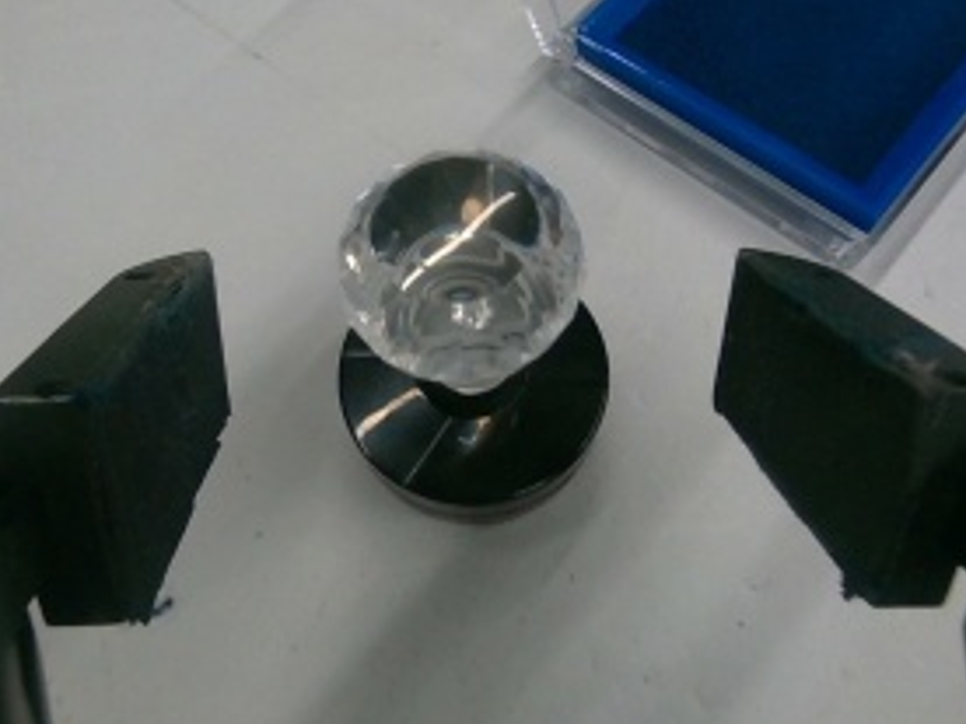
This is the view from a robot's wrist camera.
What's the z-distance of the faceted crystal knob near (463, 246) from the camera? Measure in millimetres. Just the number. 105
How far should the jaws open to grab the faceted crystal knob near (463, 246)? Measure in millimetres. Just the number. 33
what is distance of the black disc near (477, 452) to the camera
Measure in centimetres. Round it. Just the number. 14
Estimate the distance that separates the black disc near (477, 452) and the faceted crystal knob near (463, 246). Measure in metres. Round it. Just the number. 0.05
